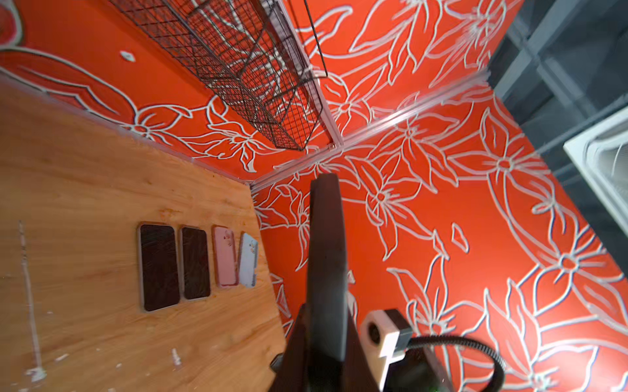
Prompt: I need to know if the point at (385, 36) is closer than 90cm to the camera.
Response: Yes

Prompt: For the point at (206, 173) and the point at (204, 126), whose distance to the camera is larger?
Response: The point at (206, 173)

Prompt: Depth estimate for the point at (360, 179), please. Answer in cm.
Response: About 82.3cm

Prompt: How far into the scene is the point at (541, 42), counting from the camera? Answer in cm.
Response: About 203.8cm

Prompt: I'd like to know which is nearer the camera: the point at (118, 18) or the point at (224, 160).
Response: The point at (118, 18)

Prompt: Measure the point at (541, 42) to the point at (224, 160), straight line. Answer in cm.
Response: About 296.0cm

